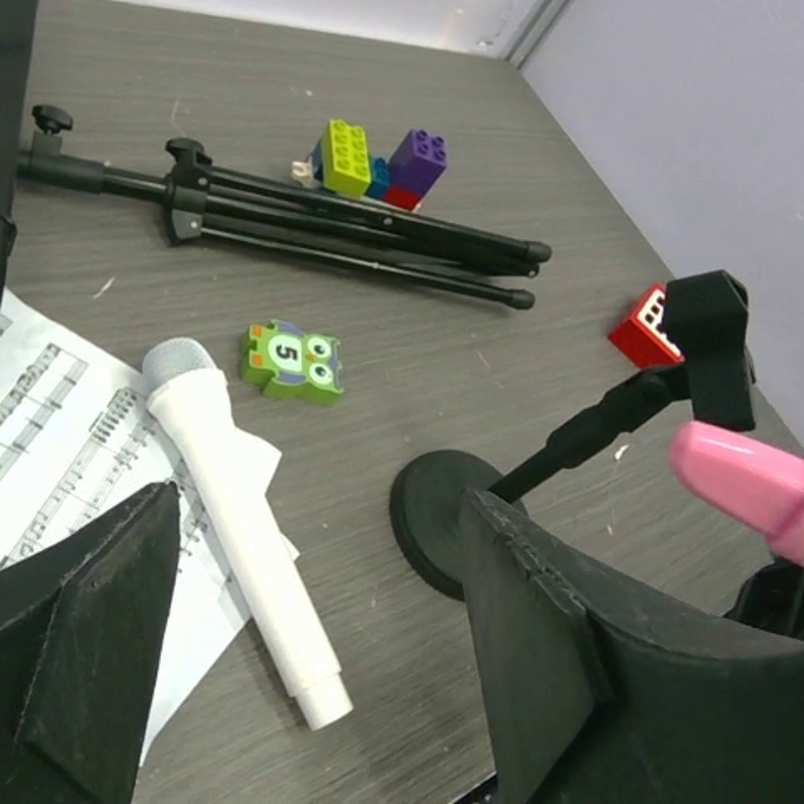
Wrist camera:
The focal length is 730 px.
Quick one: in the image, is the black stand seen at column 706, row 310 right of the white microphone or left of it?
=> Right
On which side of the gripper's jaws does the small green owl tile appear in the photo, left or right?
=> Left
to bring the black stand seen at column 706, row 310 to the small green owl tile, closer to camera or farther from camera?
=> Farther
